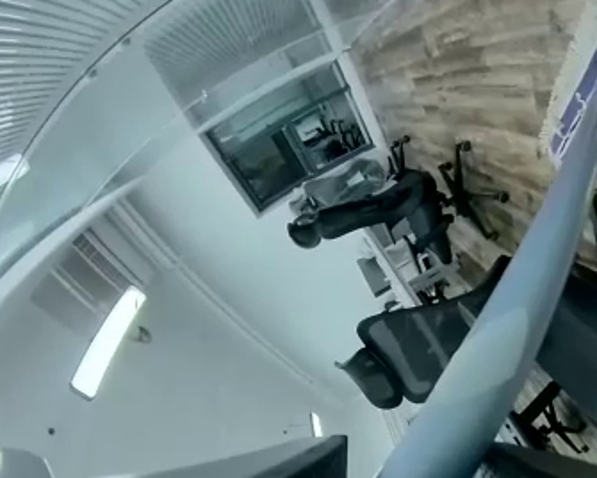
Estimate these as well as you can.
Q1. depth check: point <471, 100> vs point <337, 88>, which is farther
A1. point <337, 88>

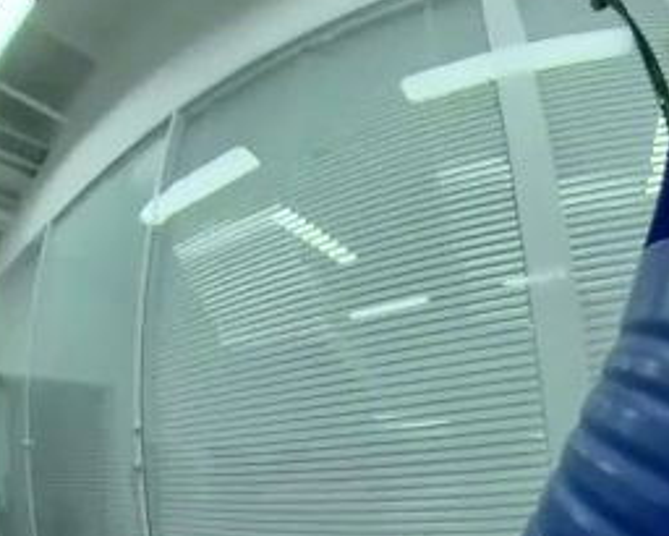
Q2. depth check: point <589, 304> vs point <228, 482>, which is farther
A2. point <228, 482>

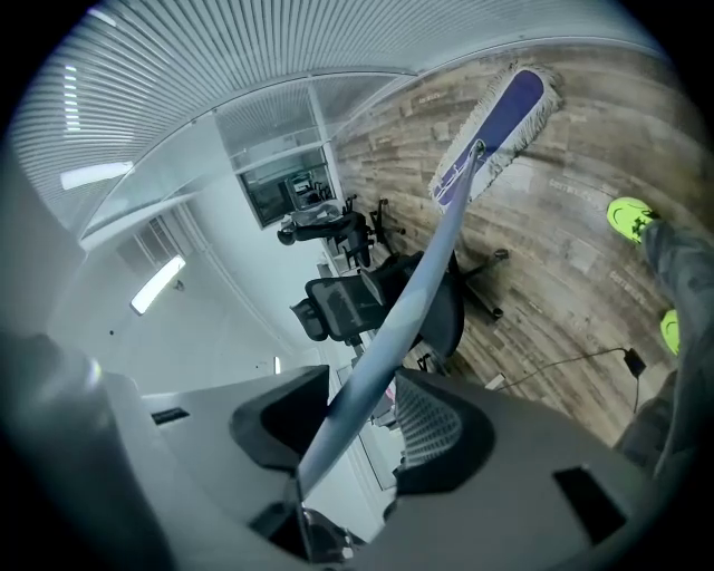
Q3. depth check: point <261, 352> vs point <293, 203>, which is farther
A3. point <261, 352>

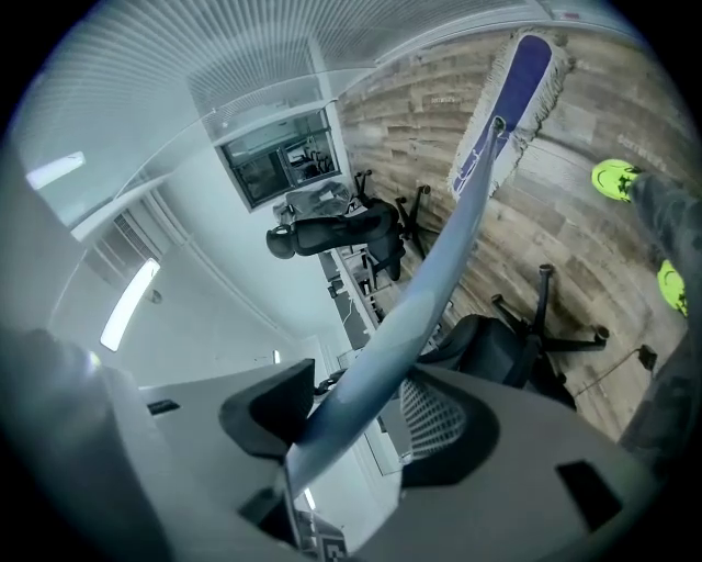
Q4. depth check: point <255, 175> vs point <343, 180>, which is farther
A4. point <255, 175>

